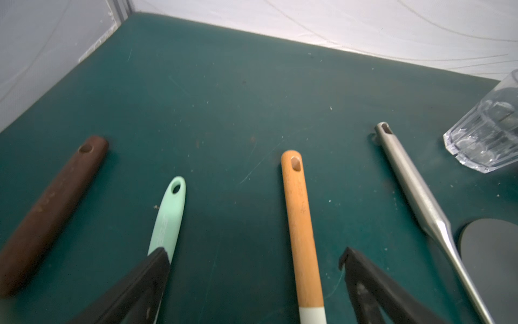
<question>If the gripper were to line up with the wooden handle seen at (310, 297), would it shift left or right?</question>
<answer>My answer: right.</answer>
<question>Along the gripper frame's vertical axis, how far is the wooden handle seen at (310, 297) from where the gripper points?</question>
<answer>You'd move 49 mm down.</answer>
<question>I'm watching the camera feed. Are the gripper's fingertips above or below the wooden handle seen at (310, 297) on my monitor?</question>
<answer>In the photo, the gripper's fingertips are above the wooden handle seen at (310, 297).</answer>
